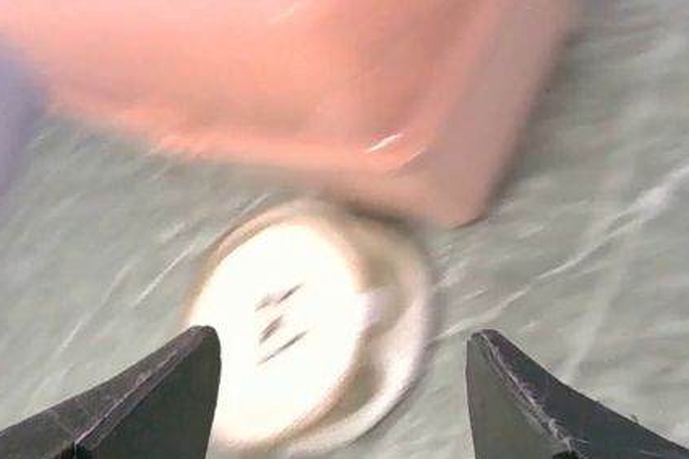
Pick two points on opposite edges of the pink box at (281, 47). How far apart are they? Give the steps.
Physical size ≈ 41.7 cm
Edges: (7, 47), (556, 47)
Apparent size = 556 - 7 = 549 px
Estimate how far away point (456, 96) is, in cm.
39.2
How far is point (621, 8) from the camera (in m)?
0.494
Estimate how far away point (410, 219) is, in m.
0.501
